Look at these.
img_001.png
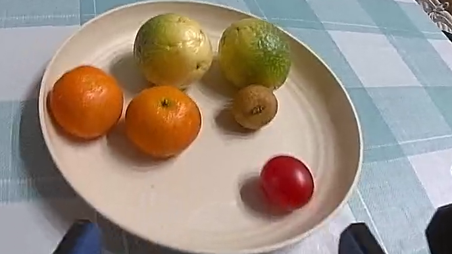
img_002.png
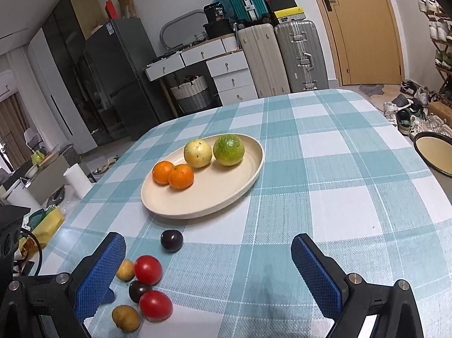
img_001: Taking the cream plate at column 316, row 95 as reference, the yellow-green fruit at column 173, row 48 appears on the left side in the photo.
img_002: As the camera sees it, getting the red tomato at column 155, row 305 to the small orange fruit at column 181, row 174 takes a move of 0.2 inches to the right, 4.6 inches up and 5.9 inches forward.
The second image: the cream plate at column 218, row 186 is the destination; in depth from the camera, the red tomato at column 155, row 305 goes farther
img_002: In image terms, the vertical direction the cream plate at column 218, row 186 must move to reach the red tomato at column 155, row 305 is down.
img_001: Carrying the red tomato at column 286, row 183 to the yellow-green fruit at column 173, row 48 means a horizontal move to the left in the frame.
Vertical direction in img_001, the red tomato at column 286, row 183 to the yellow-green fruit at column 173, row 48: up.
